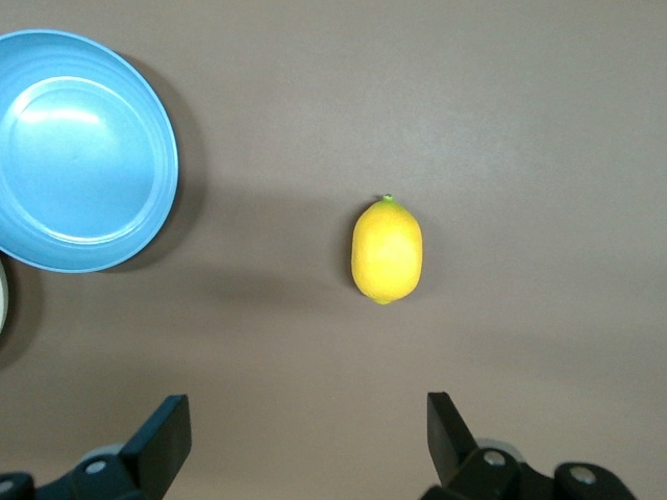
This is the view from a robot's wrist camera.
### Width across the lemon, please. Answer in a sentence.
From the image, the width of the lemon is estimated at 0.056 m.

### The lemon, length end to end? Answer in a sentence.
The true length of the lemon, not its pixel size, is 0.092 m.

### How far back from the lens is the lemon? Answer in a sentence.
The depth at the lemon is 0.316 m.

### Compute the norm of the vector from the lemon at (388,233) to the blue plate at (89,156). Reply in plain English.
Straight-line distance, the lemon at (388,233) to the blue plate at (89,156): 0.270 m.

